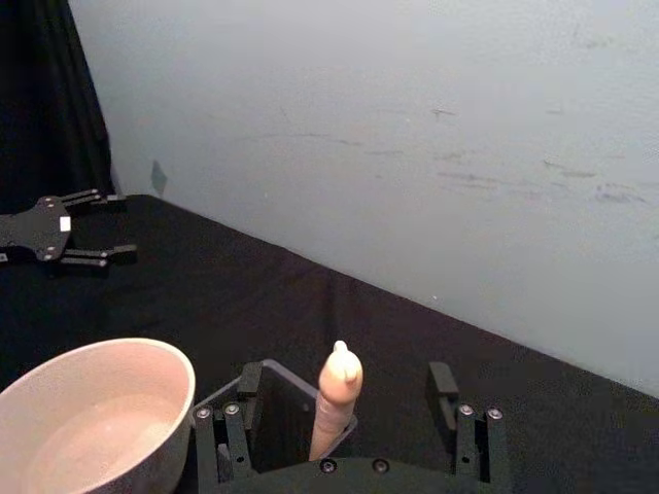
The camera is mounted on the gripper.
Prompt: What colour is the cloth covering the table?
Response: The cloth covering the table is black.

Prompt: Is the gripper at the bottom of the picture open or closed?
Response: It's open.

Prompt: Camera-to-pixel [483, 19] range? Report lengths in centimetres. Reply in plain English.
Response: The depth is 34.0 centimetres.

Prompt: Depth reading at pixel [601, 430]? Report lengths in centimetres. Reply in plain English.
Response: 31.7 centimetres from the camera.

Prompt: Compare the depth of pixel [593, 295] and pixel [229, 247]. Which is farther? Reply in plain English.
Response: Pixel [229, 247], it's more distant.

Prompt: which one closer to camera, the spot at pixel [94, 422] or pixel [34, 183]? Reply in plain English.
Response: Looks like the spot at pixel [94, 422].

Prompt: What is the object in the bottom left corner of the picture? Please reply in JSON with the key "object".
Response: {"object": "bowl"}

